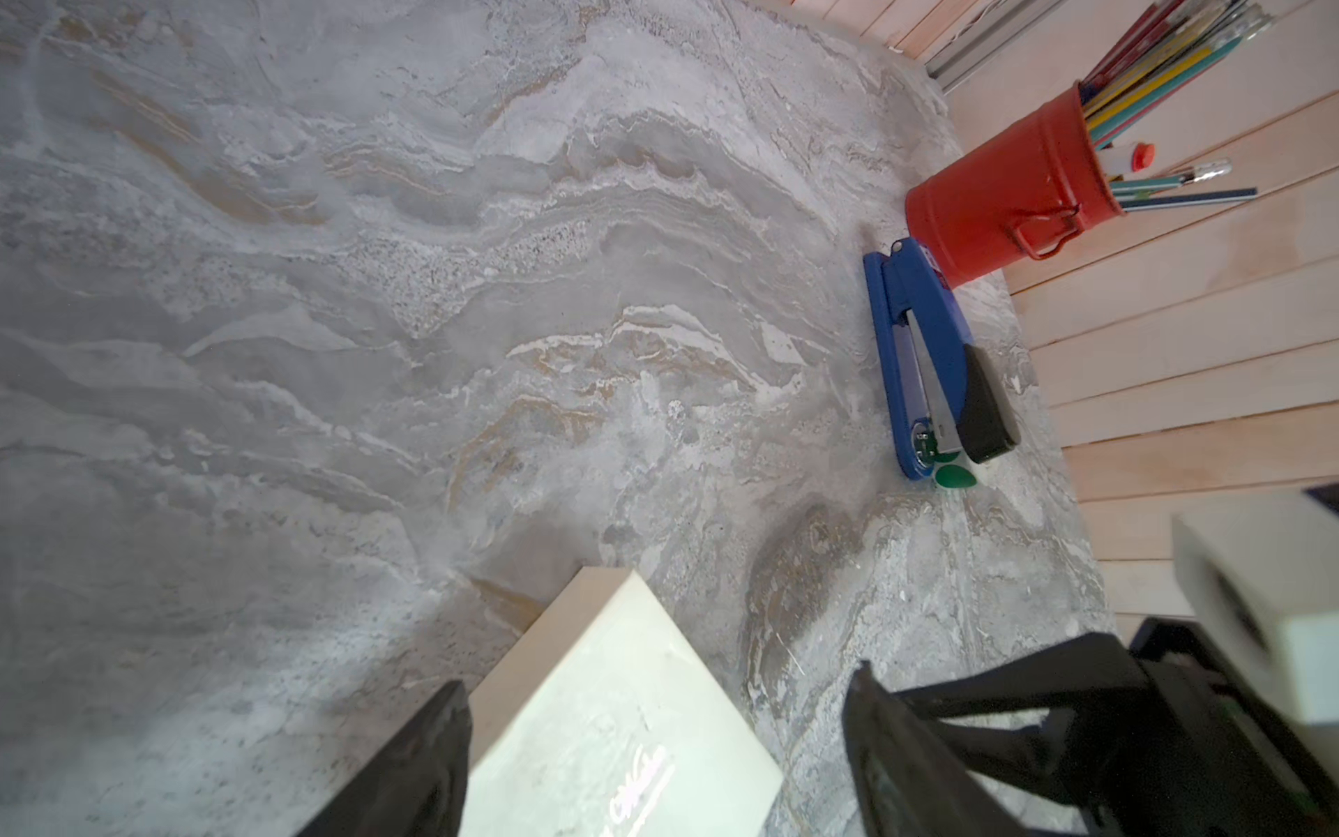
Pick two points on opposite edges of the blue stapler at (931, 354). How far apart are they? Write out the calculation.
Actual size ≈ 13.7 cm
Opposite edges: (898, 241), (959, 450)
Size in the image = √((959 - 898)² + (450 - 241)²) = 218 px
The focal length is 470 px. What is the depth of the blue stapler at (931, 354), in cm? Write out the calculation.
Depth = focal length · actual size / size in the image = 470 · 13.7 / 218 = 29.5 cm
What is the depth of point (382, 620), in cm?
13.6
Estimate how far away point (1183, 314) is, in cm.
47.7
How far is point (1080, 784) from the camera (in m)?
0.15
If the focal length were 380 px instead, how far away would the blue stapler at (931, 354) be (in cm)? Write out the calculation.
Depth = focal length · actual size / size in the image = 380 · 13.7 / 218 = 23.9 cm
